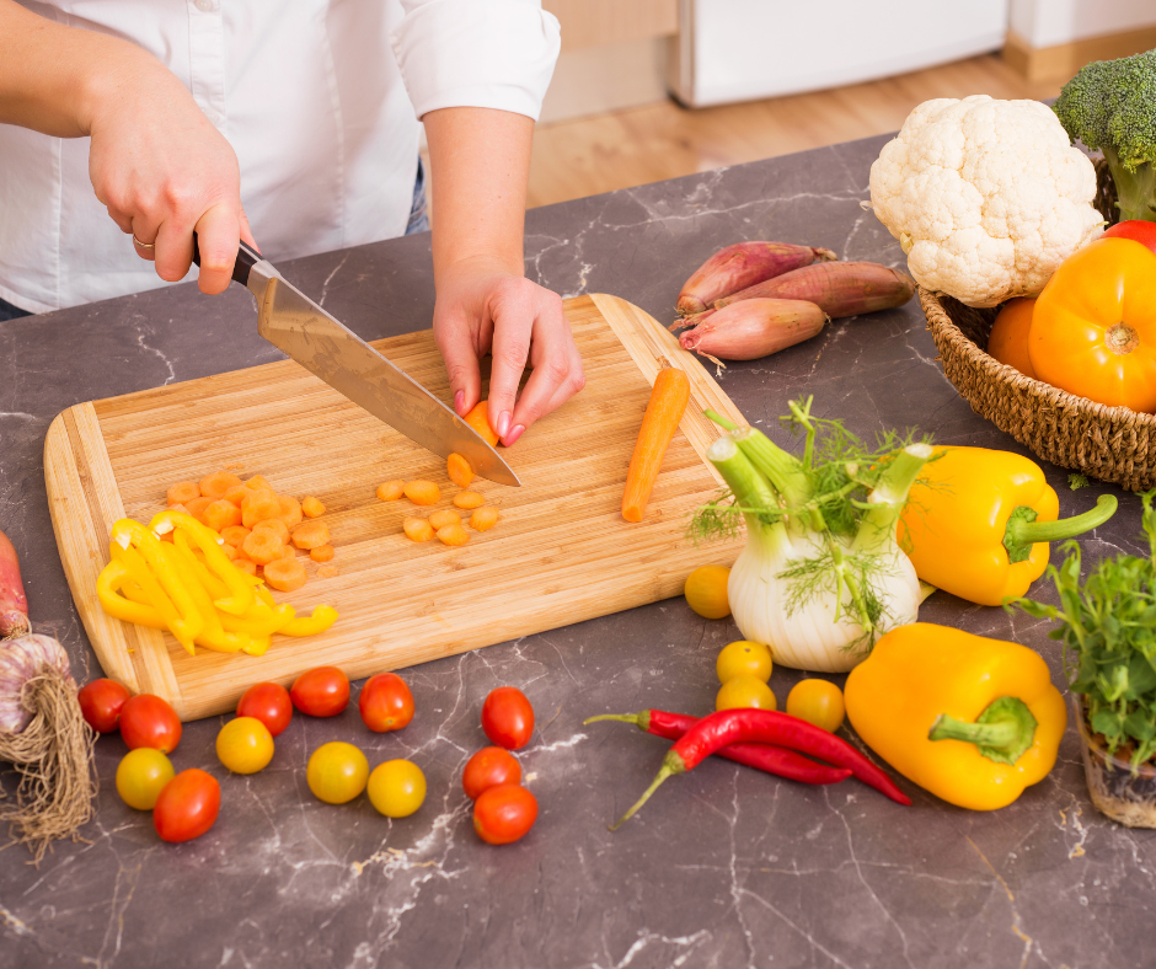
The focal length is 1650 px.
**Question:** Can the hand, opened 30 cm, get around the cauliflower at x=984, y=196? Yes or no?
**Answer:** Yes

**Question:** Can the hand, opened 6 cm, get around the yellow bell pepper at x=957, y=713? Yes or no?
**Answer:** No

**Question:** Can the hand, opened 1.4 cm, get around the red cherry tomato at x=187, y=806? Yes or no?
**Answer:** No

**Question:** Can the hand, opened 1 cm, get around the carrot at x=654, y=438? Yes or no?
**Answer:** No

